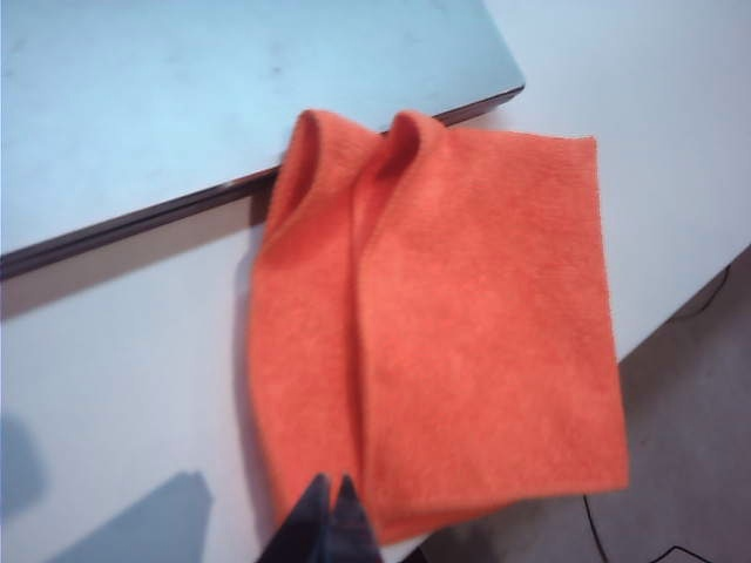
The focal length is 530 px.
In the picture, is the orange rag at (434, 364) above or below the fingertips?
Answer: above
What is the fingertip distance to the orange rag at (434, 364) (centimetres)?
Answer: about 10 centimetres
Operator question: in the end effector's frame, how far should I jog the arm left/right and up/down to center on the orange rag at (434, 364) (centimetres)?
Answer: right by 3 centimetres, down by 4 centimetres
